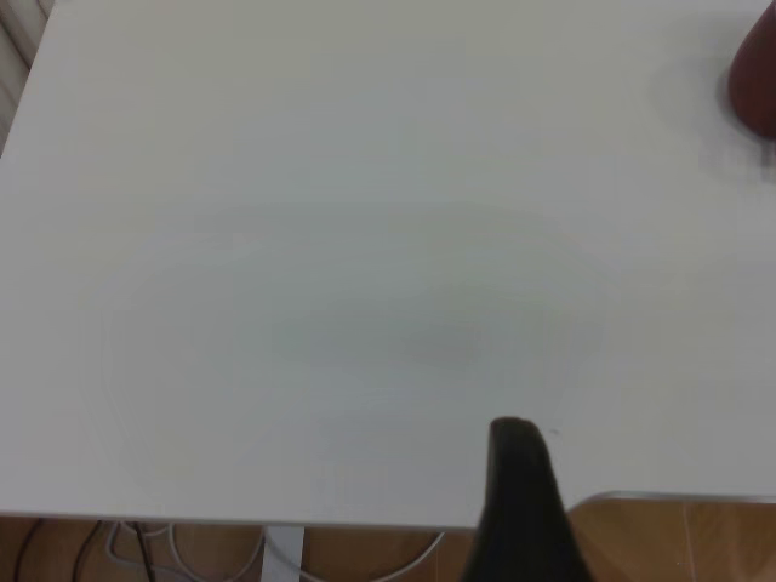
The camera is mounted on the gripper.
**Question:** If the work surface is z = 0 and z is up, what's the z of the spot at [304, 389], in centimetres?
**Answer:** 0.0 centimetres.

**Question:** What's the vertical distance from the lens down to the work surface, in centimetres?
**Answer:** 45.1 centimetres.

